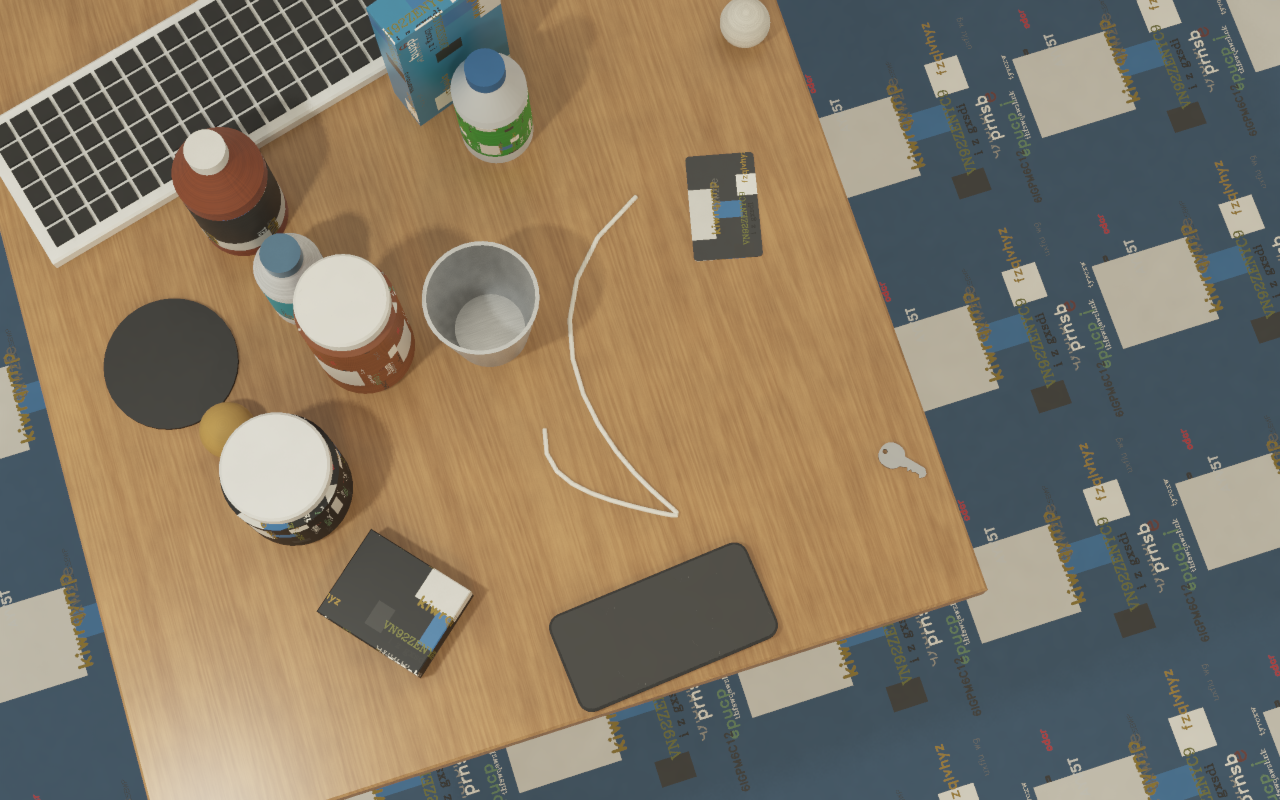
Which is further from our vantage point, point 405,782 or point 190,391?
point 405,782

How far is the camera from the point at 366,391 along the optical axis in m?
1.554

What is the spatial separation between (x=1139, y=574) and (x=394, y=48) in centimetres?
132.4

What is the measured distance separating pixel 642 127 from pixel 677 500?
0.985ft

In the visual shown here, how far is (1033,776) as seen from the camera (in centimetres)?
238.7

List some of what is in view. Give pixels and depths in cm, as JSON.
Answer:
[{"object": "phone", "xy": [663, 627], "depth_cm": 151.7}]

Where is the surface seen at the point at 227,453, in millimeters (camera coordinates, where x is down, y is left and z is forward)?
(38, 294, 1458)

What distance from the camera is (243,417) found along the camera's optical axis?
152.7 centimetres

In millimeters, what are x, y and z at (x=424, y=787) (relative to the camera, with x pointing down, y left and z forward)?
(453, 252, 2389)

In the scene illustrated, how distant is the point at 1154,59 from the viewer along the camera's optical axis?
2585 mm

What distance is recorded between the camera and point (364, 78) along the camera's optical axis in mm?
1611

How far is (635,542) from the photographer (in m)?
1.540

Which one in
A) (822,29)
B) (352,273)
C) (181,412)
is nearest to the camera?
(352,273)

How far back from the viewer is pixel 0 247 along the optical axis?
8.335 ft

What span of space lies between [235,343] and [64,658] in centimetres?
99.4

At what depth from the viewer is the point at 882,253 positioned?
2.531 m

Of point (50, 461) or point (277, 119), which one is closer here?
point (277, 119)

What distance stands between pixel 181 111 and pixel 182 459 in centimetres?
27.5
